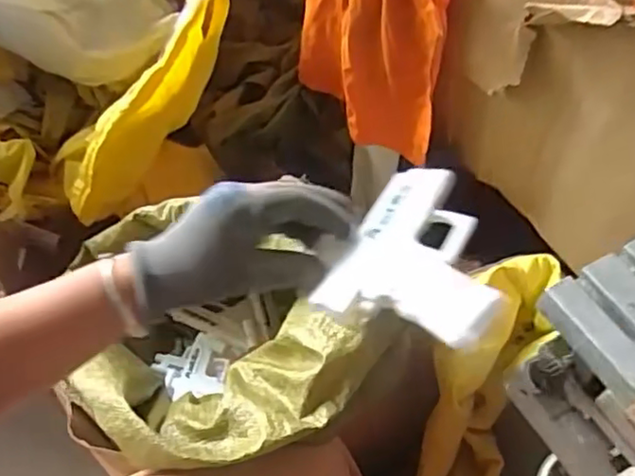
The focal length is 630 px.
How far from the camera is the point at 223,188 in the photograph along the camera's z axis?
1.355ft

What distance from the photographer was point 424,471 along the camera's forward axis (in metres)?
0.847

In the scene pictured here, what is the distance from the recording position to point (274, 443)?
58.3cm

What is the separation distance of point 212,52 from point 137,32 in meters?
0.209

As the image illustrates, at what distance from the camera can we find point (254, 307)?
3.097ft

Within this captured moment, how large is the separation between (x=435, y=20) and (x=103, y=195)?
0.576 m

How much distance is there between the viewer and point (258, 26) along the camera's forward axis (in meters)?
1.218

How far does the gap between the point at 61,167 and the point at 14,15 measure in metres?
0.230

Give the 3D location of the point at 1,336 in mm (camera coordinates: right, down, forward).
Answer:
(-202, 64, 387)

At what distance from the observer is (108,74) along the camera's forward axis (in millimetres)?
1086

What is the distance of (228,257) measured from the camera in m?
0.407

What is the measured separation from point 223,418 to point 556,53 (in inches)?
20.86

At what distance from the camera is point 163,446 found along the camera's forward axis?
56.7 cm

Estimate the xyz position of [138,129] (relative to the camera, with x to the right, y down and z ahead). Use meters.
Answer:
(-0.284, -0.163, 1.015)

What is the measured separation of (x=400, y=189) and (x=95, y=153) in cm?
65.8

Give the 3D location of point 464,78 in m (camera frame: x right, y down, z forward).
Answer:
(0.193, -0.204, 0.890)

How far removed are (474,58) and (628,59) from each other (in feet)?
0.689

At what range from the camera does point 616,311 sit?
37.9 cm
